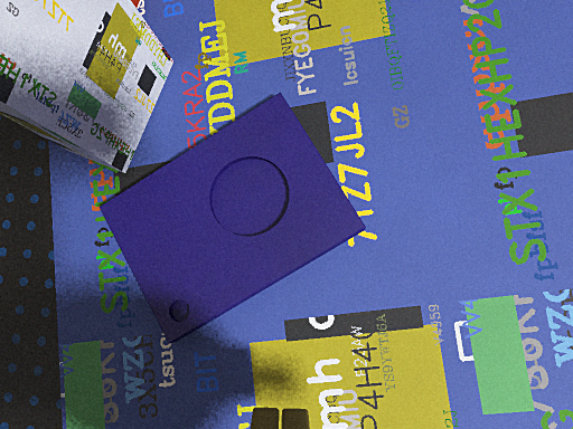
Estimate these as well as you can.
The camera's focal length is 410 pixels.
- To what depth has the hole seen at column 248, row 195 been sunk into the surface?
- 0.4 centimetres
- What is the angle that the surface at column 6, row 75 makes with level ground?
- 90 deg
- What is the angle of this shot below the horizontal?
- 76 deg
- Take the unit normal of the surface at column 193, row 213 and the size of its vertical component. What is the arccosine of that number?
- 0 deg
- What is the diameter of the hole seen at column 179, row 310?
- 1.1 centimetres
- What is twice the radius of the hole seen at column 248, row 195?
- 4.0 centimetres
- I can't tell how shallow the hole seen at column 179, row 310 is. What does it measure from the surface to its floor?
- 0.4 centimetres
